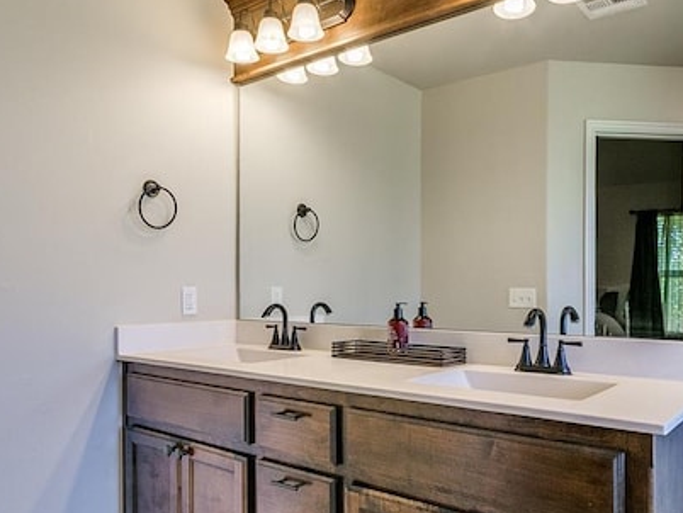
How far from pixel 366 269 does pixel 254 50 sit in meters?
0.99

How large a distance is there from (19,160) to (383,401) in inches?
56.3

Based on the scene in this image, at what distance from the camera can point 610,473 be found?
1076 millimetres

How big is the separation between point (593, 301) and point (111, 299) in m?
1.64

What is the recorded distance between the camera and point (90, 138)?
2.19 m

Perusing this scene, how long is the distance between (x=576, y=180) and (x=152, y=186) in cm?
152

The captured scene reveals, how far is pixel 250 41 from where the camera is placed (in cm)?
245

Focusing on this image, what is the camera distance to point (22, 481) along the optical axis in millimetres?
1937

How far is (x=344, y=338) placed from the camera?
2281 millimetres

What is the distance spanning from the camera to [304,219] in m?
2.52

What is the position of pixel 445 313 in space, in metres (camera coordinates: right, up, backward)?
(0.35, -0.19, -2.01)

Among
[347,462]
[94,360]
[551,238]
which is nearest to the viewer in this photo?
[347,462]

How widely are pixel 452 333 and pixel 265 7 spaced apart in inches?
59.6

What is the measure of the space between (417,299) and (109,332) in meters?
1.12

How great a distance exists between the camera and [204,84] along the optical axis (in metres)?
2.57

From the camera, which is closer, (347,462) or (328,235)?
(347,462)

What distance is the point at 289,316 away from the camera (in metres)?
2.48

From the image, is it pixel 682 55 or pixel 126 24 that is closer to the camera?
pixel 682 55

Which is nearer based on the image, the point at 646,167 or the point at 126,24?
the point at 646,167

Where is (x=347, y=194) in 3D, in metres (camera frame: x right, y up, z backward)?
(0.02, 0.24, -2.37)

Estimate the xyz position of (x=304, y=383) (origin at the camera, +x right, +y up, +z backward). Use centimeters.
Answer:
(-10, -34, -159)

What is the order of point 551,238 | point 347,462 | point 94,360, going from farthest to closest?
point 94,360, point 551,238, point 347,462

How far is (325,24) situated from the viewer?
2.33 metres
